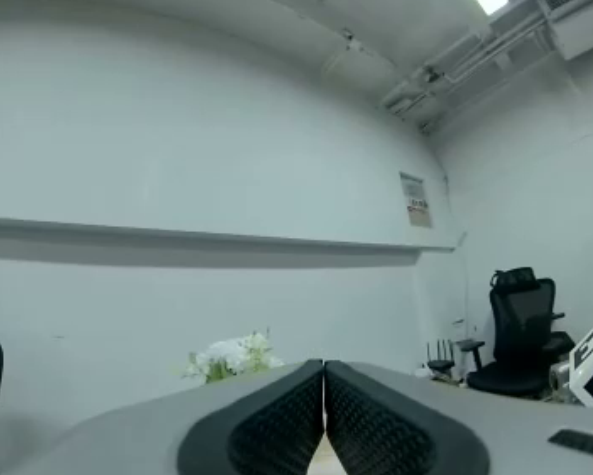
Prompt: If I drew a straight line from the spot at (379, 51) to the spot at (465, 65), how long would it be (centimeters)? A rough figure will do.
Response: 93 cm

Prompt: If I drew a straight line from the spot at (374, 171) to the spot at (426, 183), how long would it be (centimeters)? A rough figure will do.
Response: 85 cm

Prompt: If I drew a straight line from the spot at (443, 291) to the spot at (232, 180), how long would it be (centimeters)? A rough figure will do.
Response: 218 cm

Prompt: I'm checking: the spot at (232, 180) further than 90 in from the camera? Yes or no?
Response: no

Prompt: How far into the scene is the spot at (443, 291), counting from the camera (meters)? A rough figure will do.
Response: 2.24 m

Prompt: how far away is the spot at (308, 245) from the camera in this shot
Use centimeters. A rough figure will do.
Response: 170 cm

